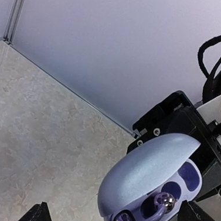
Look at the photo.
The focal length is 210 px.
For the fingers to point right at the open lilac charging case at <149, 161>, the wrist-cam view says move up.
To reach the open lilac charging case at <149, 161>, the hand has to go right.
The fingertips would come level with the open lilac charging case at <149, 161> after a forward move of 1.6 centimeters.
